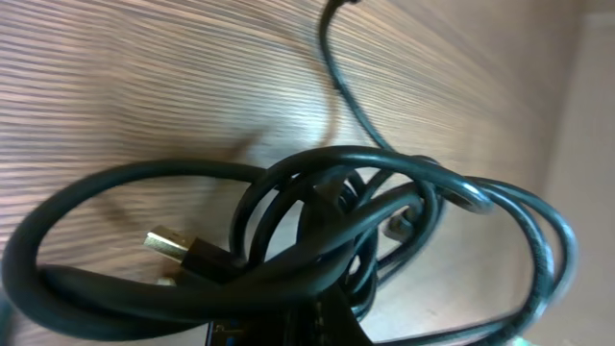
Is the distance from the camera to the point at (523, 66) smaller than the distance from the camera to the point at (482, 37)? Write 1 for yes and 0 for no.
Answer: 0
How far into the scene is the point at (439, 93), counting from the camera in centimeters?
Answer: 26.9 cm
How far back from the lens is the point at (391, 93) in centimeters?
Answer: 22.0 cm
Measure how far the point at (352, 227) and the point at (391, 93) are from each other. Measure in centimeters.
Answer: 15.5 cm
How far away from the viewer does the point at (352, 227) sit in centimeters?
Answer: 9.0 cm
